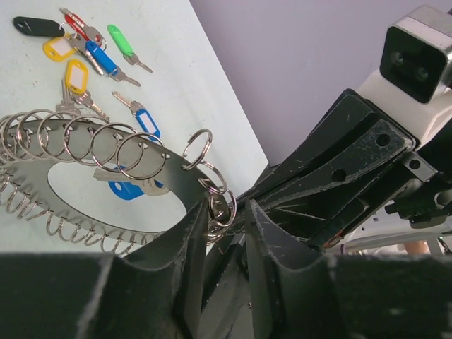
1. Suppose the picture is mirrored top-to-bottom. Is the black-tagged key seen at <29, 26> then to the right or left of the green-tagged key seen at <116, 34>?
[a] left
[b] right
a
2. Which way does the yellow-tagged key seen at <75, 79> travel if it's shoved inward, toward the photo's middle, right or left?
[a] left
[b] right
b
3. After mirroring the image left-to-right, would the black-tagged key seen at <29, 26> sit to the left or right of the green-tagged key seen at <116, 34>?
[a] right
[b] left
a
